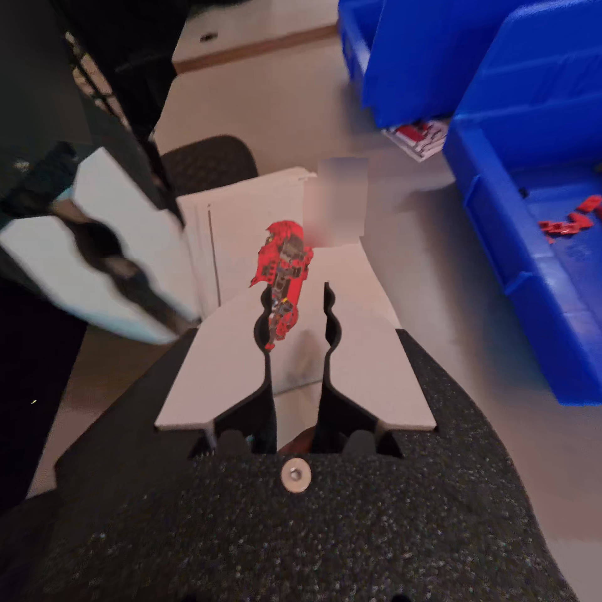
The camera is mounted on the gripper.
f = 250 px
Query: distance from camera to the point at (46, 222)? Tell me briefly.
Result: It's 119 mm away.
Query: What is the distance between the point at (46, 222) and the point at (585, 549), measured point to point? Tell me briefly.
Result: They're about 295 mm apart.
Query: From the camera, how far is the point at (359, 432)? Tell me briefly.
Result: The camera is 60 mm from the point at (359, 432).
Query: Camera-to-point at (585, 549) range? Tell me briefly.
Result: Its depth is about 117 mm.
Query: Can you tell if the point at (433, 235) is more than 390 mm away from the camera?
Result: No.
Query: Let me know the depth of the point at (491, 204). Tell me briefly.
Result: 157 mm, roughly.
